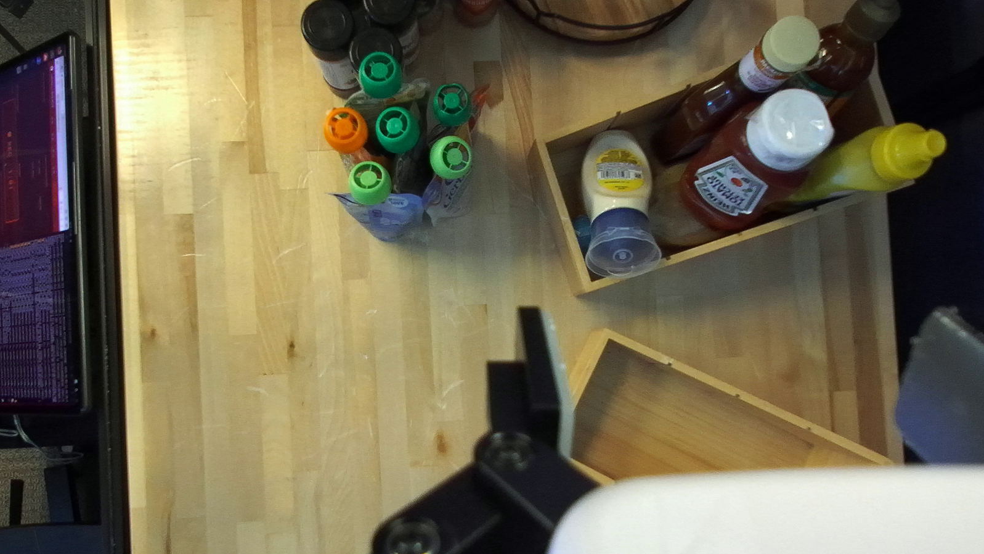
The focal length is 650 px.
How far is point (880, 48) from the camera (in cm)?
85.6
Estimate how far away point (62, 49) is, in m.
0.613
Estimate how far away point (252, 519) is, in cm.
62.7
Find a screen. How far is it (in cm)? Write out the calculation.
Position in the image: (27, 234)
Opposite edges: (16, 61), (24, 411)
Size in pixels = √((24 - 16)² + (411 - 61)²) = 350 px
Actual size ≈ 35.2 cm
Depth = focal length · actual size / size in pixels = 650 · 35.2 / 350 = 65.4 cm
